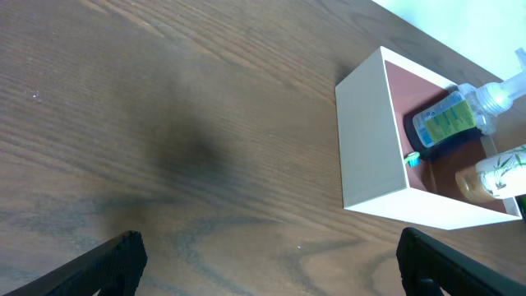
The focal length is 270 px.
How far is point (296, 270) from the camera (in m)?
0.266
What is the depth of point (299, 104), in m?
0.361
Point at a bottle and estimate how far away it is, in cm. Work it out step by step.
Position in the image: (452, 122)
Endpoints: (460, 84), (489, 134)
Size in pixels = √((489 - 460)² + (134 - 84)²) = 58 px
Actual size ≈ 7.6 cm
Distance = focal length · actual size / size in pixels = 270 · 7.6 / 58 = 35.4 cm
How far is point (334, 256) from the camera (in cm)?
29.2
